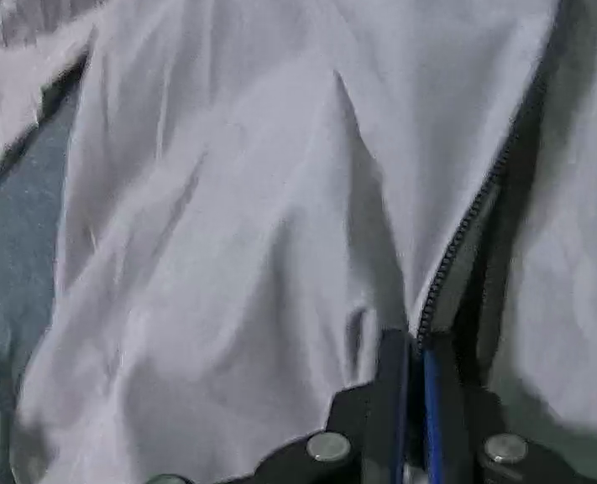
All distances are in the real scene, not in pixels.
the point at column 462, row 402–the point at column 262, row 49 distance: 160 mm.
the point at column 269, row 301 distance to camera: 157 mm.
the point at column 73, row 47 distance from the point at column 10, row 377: 235 mm.
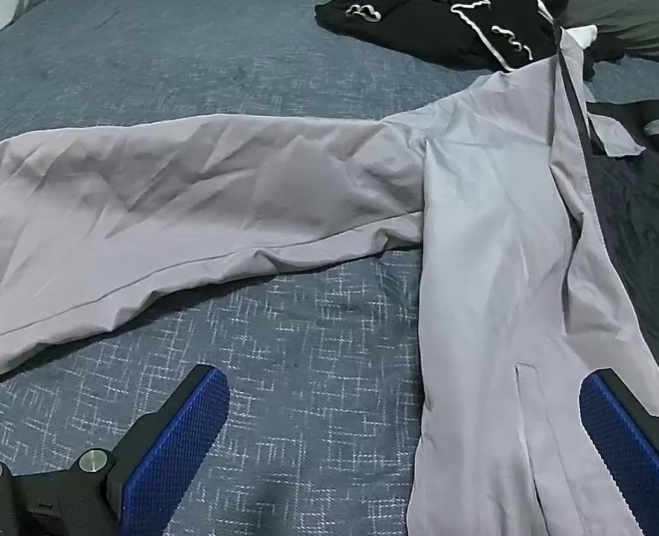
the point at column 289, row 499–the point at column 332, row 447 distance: 35 mm.
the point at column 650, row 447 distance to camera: 64 mm.
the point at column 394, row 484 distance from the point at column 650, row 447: 146 mm.
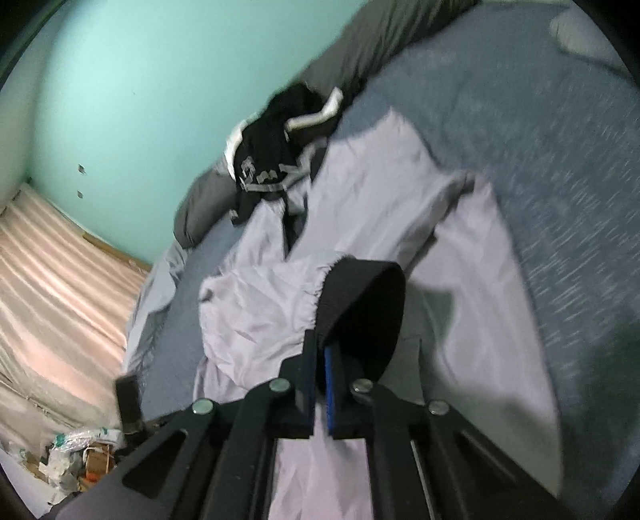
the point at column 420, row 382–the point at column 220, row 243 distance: 841 mm.
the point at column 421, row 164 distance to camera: 214 mm.
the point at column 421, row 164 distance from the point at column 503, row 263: 137 mm.
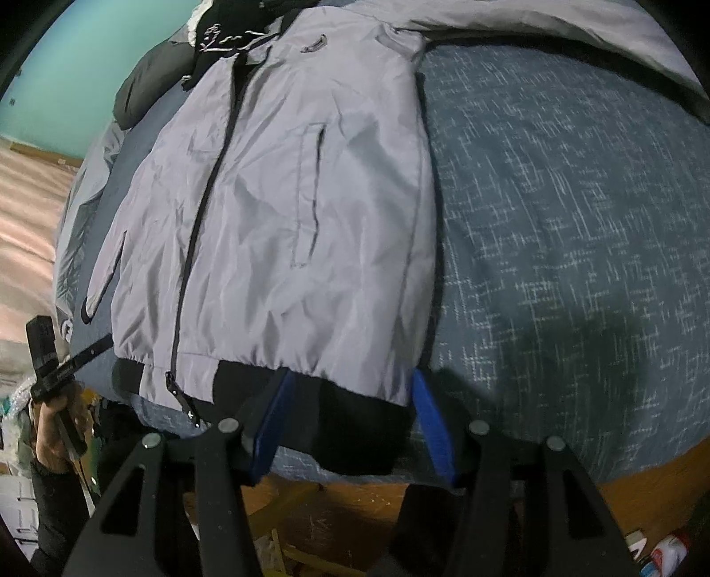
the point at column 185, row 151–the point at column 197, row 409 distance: 370 mm.
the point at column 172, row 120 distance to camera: 371 mm.
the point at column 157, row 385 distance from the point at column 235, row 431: 239 mm.
